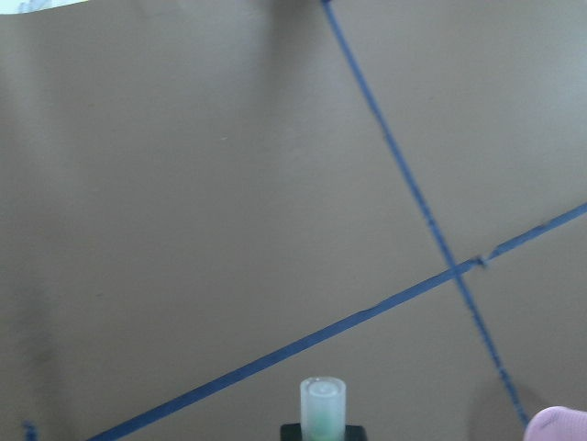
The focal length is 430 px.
Please tell me whether the spot at (292, 67) or the spot at (31, 296) is farther from the camera. -> The spot at (292, 67).
How far off is the spot at (539, 302) from the spot at (542, 244)? -> Approx. 0.065m.
Tell me the distance from the camera to the spot at (211, 244). -> Approx. 0.395m.
0.7m: is the spot at (542, 244) farther than that from the camera? -> No.
i need the depth for the spot at (290, 154) -> Approx. 0.436m.
The spot at (31, 296) and the spot at (211, 244): distance? -> Approx. 0.153m.
Find the distance between the spot at (539, 302) and the camera. -> Approx. 0.451m.
The spot at (292, 67) from the spot at (290, 154), distance? -> Approx. 0.103m.
